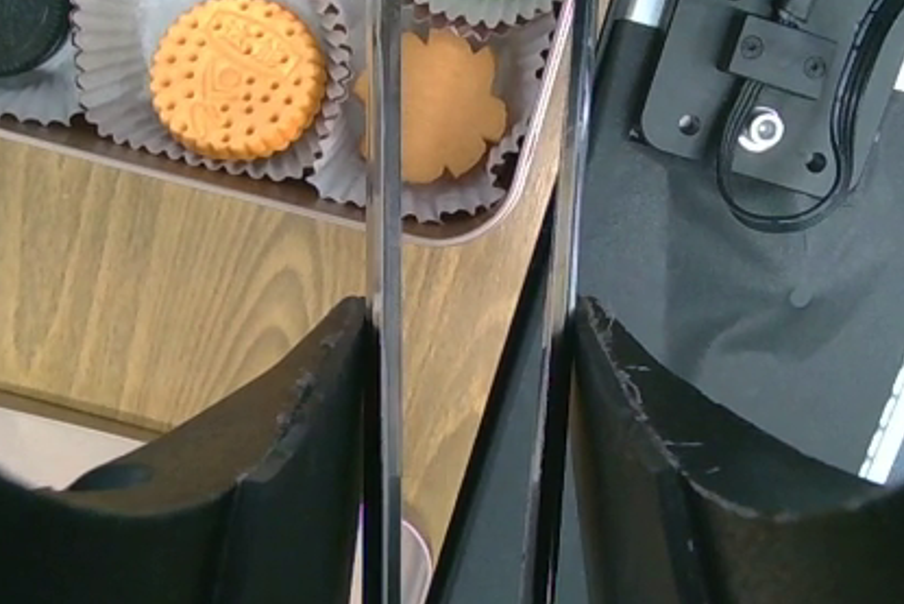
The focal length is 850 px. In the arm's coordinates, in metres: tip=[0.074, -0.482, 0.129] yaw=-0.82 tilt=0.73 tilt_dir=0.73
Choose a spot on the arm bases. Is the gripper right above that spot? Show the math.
Arm bases: at (798, 123)
Where the gripper would land: (467, 241)
Gap right in the picture ≈ 0.097 m
Gap up in the picture ≈ 0.030 m
Picture right, in the arm's axes = (cos(yaw), sin(yaw)) = (cos(-0.82), sin(-0.82)) = (0.682, -0.731)
Picture up, in the arm's axes = (-sin(yaw), cos(yaw)) = (0.731, 0.682)
Move = gap right × picture right + gap up × picture up = 0.097 × (0.682, -0.731) + 0.030 × (0.731, 0.682) = (0.088, -0.050) m
New position = tip + move = (0.074, -0.482) + (0.088, -0.050) = (0.162, -0.532) m
Distance to move = √(0.088² + (-0.050)²) = 0.101 m
Lined up (within 0.02 m)? 0.101 ≥ 0.02, so no
